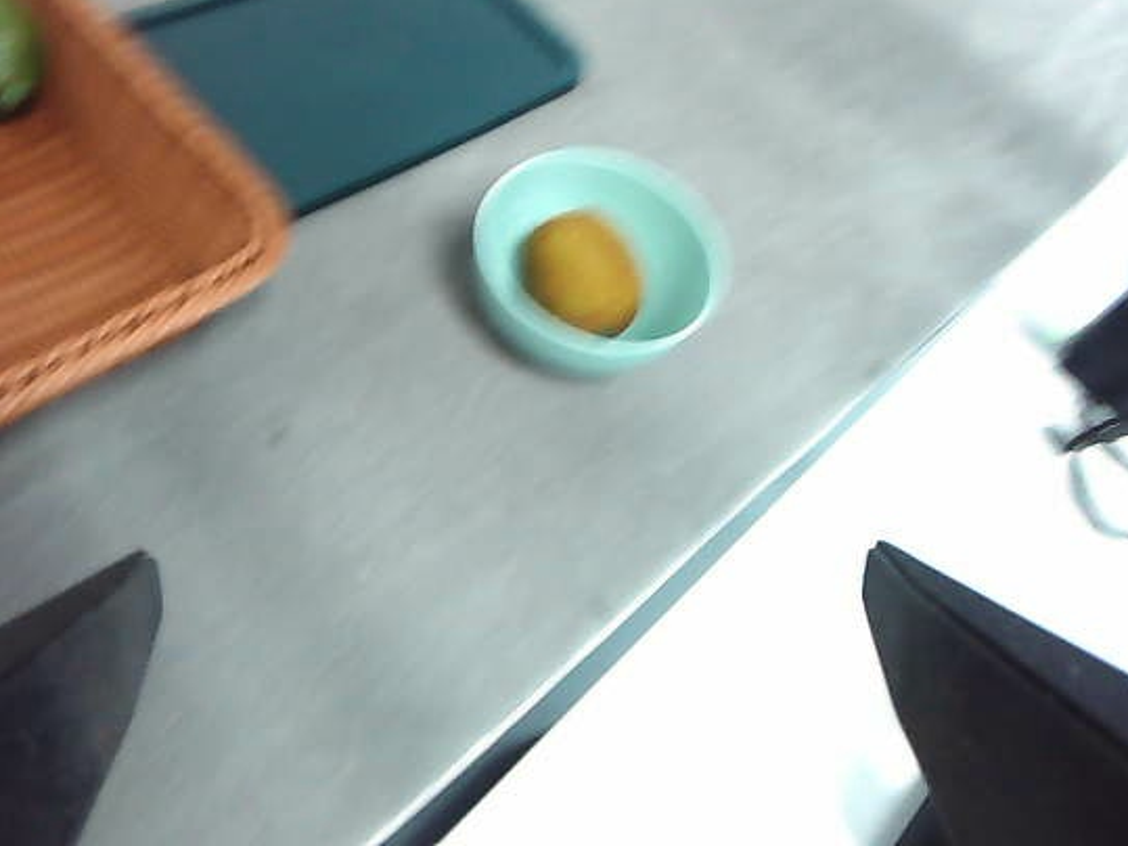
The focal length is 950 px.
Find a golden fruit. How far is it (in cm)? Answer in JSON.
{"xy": [582, 271], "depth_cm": 45.3}
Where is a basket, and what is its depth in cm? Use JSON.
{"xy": [21, 304], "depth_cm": 41.2}
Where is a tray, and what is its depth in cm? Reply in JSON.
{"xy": [356, 61], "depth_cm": 55.8}
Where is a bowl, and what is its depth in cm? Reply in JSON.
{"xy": [679, 250], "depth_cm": 48.9}
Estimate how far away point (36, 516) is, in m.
0.372
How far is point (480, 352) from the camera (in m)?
0.467
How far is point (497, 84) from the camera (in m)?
0.576
